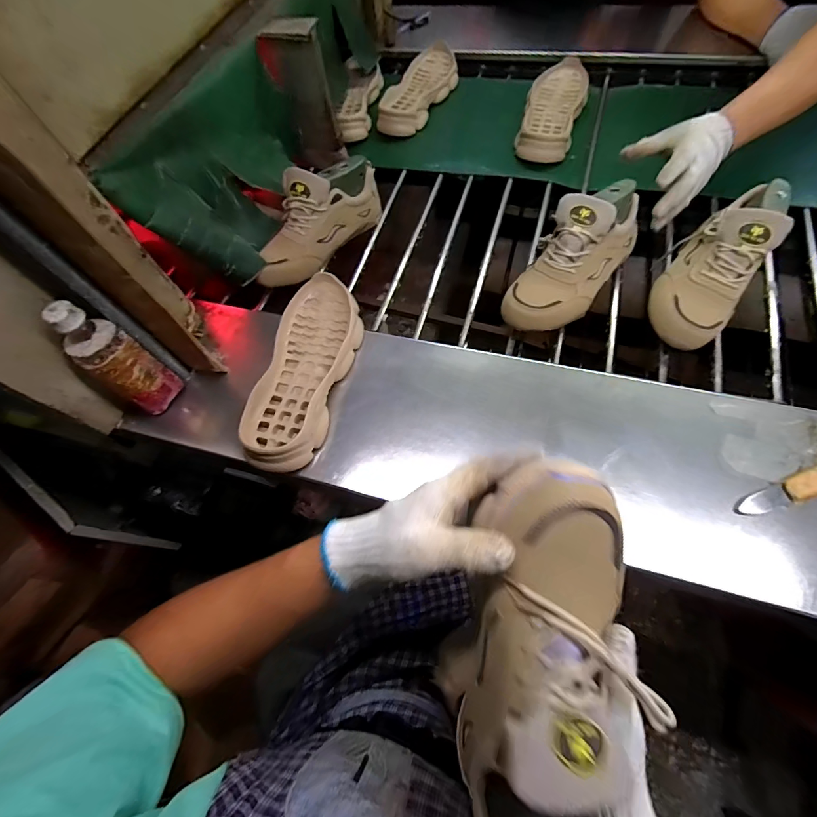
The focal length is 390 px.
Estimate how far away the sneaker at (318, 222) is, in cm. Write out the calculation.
Edges: (298, 166), (298, 284)
Actual span parallel to the image plane ≈ 20.0 cm
Span in the image = 284 - 166 = 118 px
Distance from the camera = focal length × actual span / span in the image = 390 × 20.0 / 118 = 66.1 cm
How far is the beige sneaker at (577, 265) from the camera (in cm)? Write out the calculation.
Edges: (622, 180), (533, 331)
Actual span parallel to the image plane ≈ 25.4 cm
Span in the image = √((622 - 533)² + (331 - 180)²) = 175 px
Distance from the camera = focal length × actual span / span in the image = 390 × 25.4 / 175 = 56.6 cm
